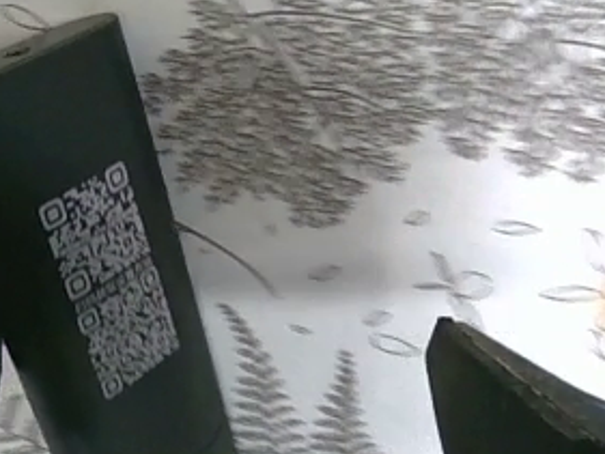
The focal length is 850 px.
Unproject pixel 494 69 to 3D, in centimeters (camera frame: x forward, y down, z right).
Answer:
(15.3, -2.8, 3.3)

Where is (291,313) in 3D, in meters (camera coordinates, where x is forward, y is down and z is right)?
(0.177, 0.018, -0.003)

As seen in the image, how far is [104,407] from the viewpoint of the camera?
15.2 cm

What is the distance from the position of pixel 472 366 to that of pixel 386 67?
2.15 inches

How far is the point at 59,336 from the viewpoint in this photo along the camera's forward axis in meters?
0.143

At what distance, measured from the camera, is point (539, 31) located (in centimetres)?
15.0

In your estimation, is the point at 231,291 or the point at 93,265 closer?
the point at 93,265

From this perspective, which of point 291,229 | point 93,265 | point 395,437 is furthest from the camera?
point 395,437

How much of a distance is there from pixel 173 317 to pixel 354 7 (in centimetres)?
6.6

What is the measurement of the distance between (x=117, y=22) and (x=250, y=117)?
1.16 inches

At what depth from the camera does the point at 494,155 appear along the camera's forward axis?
16.1 centimetres

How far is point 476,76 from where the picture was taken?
0.502ft

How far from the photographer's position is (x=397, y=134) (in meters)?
0.158

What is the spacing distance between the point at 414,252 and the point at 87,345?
0.066 meters

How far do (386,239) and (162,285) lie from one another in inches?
1.77

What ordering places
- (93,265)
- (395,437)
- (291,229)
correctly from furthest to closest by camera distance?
(395,437) → (291,229) → (93,265)

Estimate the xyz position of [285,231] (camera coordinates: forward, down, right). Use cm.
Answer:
(16.7, 0.1, -0.4)

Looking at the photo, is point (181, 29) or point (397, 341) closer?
point (181, 29)

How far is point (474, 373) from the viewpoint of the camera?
0.131 m

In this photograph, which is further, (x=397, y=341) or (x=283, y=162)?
(x=397, y=341)

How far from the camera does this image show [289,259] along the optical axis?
0.559 ft

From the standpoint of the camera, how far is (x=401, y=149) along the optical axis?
0.160 m

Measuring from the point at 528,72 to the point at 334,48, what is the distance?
3.4 cm
